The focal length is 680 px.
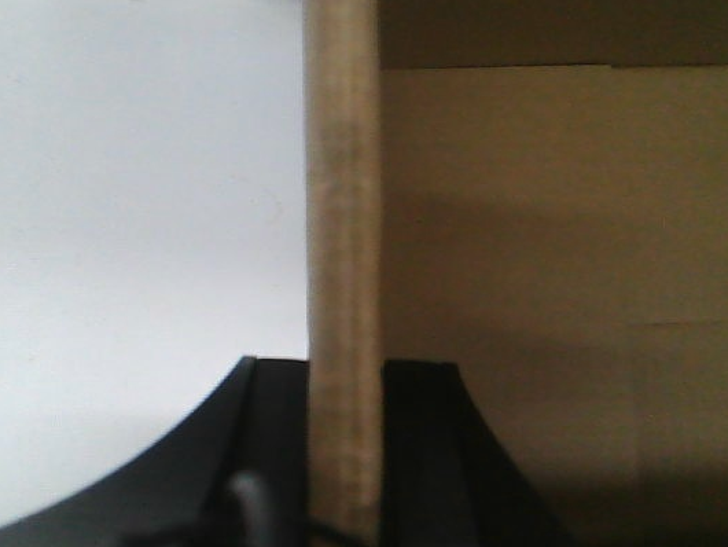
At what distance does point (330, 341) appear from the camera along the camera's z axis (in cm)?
8.0

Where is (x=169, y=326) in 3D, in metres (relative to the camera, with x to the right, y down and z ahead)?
(-0.112, 0.030, 0.389)

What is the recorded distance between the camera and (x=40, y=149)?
0.401m

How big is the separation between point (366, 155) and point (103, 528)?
0.159 feet

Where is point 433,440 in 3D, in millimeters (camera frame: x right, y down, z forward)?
(9, 22, 92)

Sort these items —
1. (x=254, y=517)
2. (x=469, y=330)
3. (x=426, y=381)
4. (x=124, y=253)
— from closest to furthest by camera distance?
(x=254, y=517) < (x=426, y=381) < (x=469, y=330) < (x=124, y=253)

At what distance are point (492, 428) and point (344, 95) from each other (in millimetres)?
245

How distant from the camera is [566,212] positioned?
30.8 centimetres

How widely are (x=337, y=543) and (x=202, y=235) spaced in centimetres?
33.8

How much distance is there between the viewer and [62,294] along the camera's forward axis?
381mm

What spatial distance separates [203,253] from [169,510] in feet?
1.104

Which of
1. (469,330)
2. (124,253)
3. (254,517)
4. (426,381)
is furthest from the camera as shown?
(124,253)

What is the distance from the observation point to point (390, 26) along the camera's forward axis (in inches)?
11.47

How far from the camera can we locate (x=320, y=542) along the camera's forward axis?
0.080 meters

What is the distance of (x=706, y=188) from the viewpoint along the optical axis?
0.328m

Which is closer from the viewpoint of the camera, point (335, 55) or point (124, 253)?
point (335, 55)

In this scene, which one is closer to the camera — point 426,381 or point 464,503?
point 464,503

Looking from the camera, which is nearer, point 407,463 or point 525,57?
point 407,463

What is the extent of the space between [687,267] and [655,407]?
6.5 centimetres

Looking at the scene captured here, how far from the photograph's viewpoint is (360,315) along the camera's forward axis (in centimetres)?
7.9

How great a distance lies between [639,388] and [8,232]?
0.343 m

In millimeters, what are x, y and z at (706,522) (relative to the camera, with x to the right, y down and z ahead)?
(153, 112, 318)

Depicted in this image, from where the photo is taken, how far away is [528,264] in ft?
1.002
